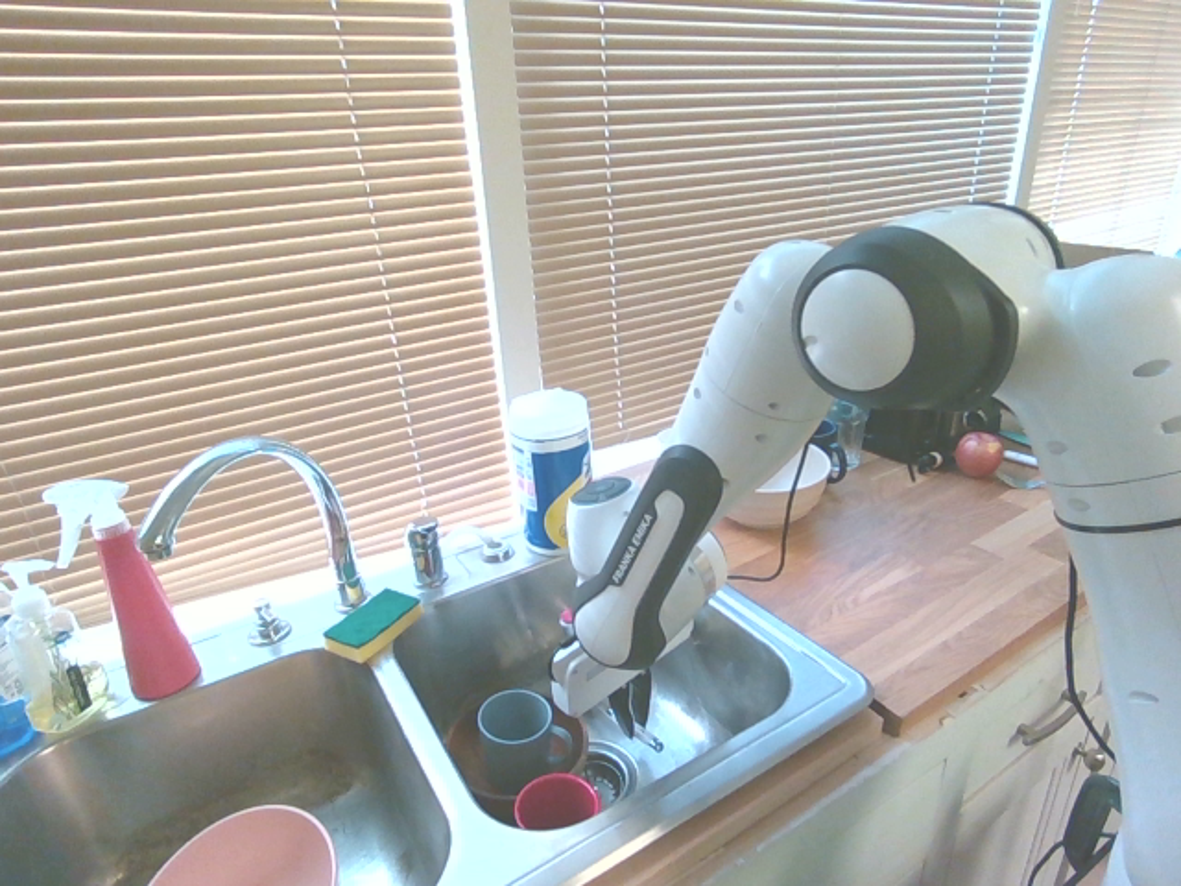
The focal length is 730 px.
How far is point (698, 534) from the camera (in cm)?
59.2
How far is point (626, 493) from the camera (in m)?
0.761
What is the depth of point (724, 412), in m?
0.567
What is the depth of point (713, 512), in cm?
58.4
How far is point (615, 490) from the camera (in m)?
0.763
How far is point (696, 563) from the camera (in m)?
0.715
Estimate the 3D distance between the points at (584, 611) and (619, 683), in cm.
22.1
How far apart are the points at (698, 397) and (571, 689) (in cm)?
39.6
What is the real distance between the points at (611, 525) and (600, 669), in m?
0.191
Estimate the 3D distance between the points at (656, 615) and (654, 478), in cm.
13.0
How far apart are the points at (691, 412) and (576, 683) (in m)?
0.379
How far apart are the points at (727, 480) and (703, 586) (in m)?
0.181
